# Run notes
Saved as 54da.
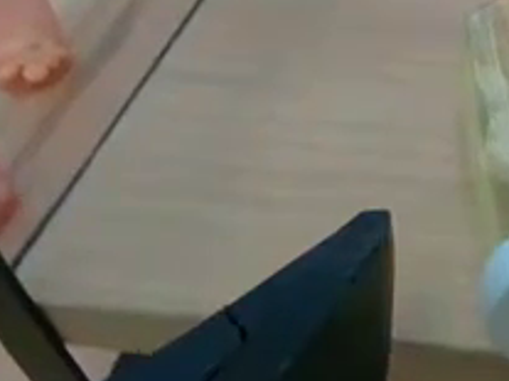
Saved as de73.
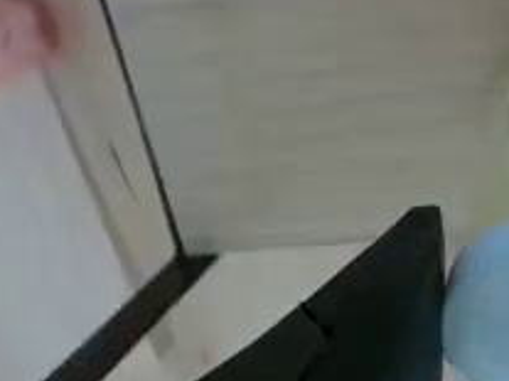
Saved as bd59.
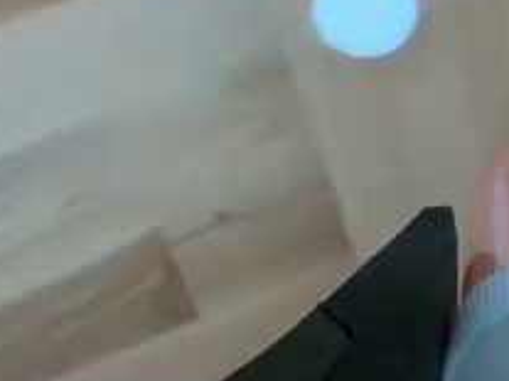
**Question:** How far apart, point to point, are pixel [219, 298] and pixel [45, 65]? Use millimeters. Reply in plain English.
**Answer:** I get 109 millimetres.

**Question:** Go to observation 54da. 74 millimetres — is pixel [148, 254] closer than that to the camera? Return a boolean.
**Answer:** False

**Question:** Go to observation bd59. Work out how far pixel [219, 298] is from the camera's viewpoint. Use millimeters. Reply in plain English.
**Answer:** That's 329 millimetres.

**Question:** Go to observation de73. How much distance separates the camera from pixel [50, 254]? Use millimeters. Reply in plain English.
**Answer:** The depth is 263 millimetres.

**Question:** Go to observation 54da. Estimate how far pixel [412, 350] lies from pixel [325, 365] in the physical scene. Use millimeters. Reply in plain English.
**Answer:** Around 44 millimetres, point to point.

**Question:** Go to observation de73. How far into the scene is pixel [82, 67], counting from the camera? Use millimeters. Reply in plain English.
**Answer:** That's 229 millimetres.

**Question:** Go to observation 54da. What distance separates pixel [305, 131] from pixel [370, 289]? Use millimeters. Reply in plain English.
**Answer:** Around 64 millimetres.

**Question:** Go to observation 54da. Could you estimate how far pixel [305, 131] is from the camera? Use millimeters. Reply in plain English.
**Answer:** Looks like 149 millimetres.

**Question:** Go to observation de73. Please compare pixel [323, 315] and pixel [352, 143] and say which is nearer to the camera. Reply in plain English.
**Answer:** Looks like pixel [323, 315].

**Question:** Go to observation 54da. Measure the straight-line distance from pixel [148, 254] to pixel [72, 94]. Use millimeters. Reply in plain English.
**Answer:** They're about 122 millimetres apart.

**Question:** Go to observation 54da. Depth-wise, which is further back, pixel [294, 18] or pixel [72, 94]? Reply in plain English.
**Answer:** Pixel [72, 94] is further.

